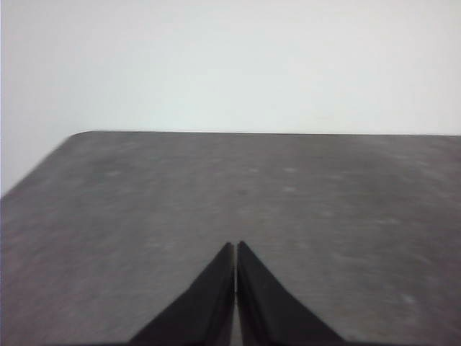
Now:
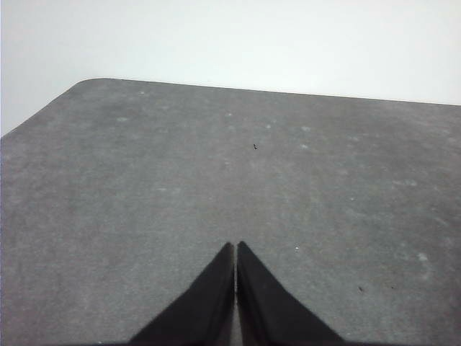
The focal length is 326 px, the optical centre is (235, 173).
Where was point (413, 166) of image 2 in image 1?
[393, 202]
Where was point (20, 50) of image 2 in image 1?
[11, 109]
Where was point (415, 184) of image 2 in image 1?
[396, 221]
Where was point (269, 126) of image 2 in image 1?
[254, 170]
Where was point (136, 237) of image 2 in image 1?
[131, 299]
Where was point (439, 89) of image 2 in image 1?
[413, 122]
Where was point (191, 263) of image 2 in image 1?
hidden
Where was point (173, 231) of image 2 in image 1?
[166, 289]
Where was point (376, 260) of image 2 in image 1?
[363, 305]
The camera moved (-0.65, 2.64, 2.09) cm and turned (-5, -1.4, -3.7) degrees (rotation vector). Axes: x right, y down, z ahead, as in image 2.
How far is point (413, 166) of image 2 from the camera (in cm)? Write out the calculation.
In image 1: (393, 202)
Lens distortion: small
Corrected for the turn = (393, 202) rotated by (5, 1.4, 3.7) degrees = (401, 184)
Parallax in y = 184 - 166 = 18 px
Pixels from centre = 184 - 173 = 11 px
Depth = (focal length * move down - pixels from centre * move ahead) / parallax = (326 * 2.64 - 11 * 2.09) / 18 = (860.64 - 22.99) / 18 = 837.65 / 18 = 46.5 cm
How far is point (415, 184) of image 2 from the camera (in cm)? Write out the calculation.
In image 1: (396, 221)
Lens distortion: small
Corrected for the turn = (396, 221) rotated by (5, 1.4, 3.7) degrees = (402, 203)
Parallax in y = 203 - 184 = 19 px
Pixels from centre = 203 - 173 = 30 px
Depth = (focal length * move down - pixels from centre * move ahead) / parallax = (326 * 2.64 - 30 * 2.09) / 19 = (860.64 - 62.7) / 19 = 797.94 / 19 = 42.0 cm
